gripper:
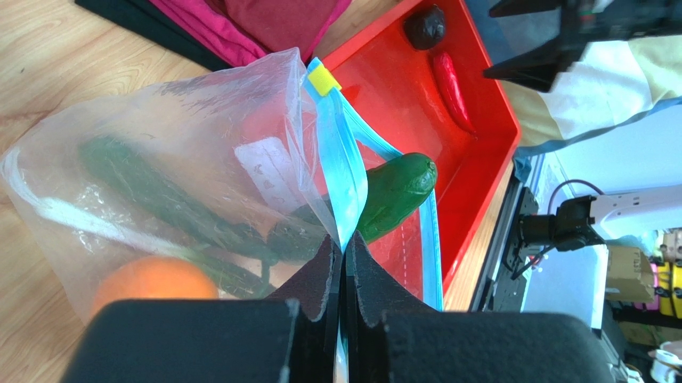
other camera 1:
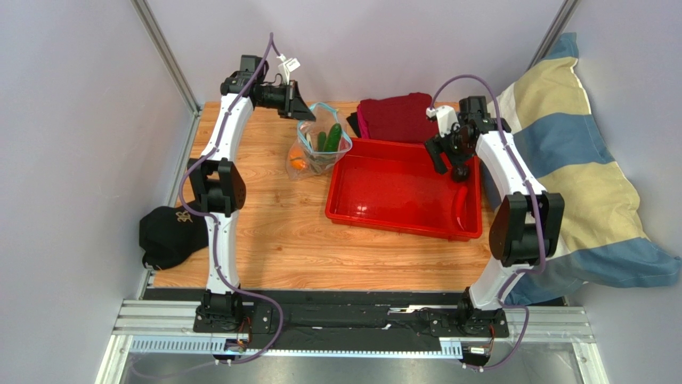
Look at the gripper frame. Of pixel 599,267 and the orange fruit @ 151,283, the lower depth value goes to the orange fruit @ 151,283.
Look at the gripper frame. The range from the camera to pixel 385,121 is 19.3 inches.
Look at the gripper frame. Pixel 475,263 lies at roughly 23.9 inches from the camera.
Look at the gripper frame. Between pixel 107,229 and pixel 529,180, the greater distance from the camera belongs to pixel 529,180.
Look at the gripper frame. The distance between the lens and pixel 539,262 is 30.1 inches.
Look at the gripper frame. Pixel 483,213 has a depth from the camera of 18.7 inches.
